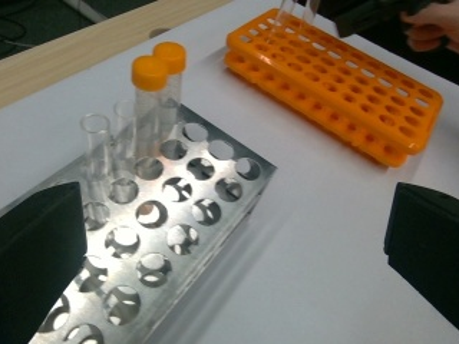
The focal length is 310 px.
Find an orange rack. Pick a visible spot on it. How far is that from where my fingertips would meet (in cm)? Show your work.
Where the fingertips would meet: at (233, 192), depth ≈ 11.4 cm
Orange rack: at (366, 102), depth ≈ 33.1 cm
Ahead = object depth - fingertip depth = 33.1 - 11.4 = 21.7 cm
Right of the fingertips ≈ 16.1 cm
Down from the fingertips ≈ -8.2 cm
Distance = √(ahead² + right² + down²) = √(21.7² + 16.1² + (-8.2)²) = 28.2 cm
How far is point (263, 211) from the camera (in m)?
0.28
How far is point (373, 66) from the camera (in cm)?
38.7
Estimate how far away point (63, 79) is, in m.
0.34
